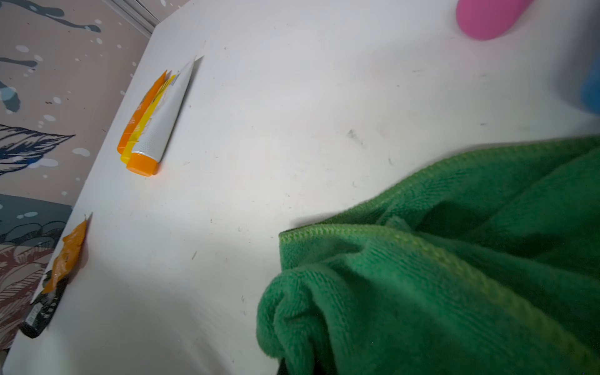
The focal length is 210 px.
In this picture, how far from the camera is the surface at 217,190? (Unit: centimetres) 19.4 centimetres
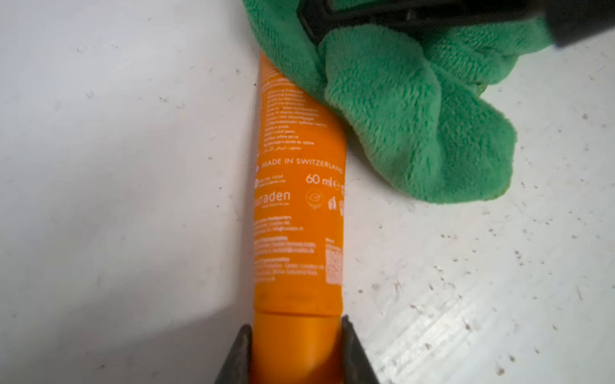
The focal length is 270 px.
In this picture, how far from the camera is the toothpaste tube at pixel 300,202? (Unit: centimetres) 9.3 centimetres
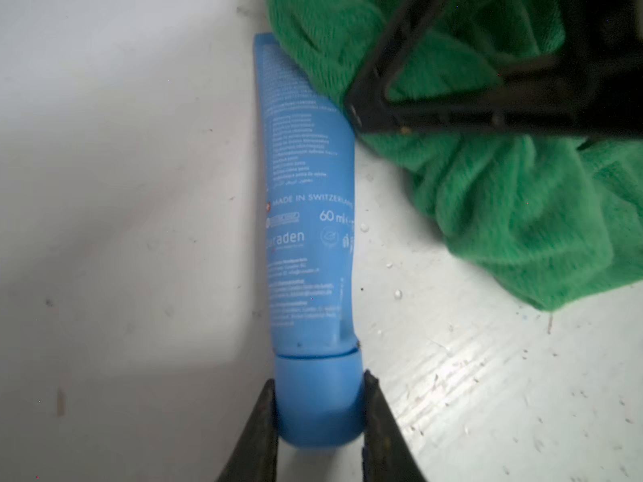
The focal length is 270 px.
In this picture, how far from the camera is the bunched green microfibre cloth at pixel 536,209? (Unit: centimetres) 8.8 centimetres
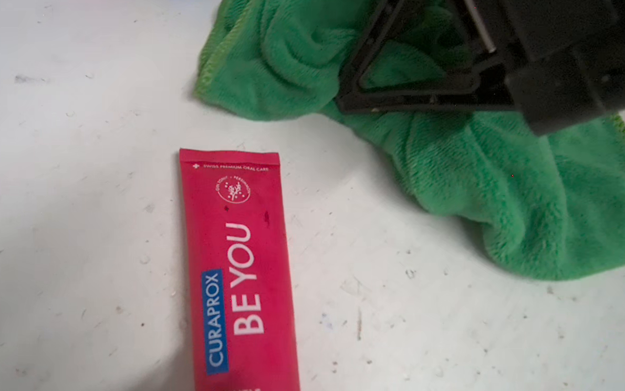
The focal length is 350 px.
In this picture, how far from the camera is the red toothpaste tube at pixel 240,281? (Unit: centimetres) 11.7 centimetres
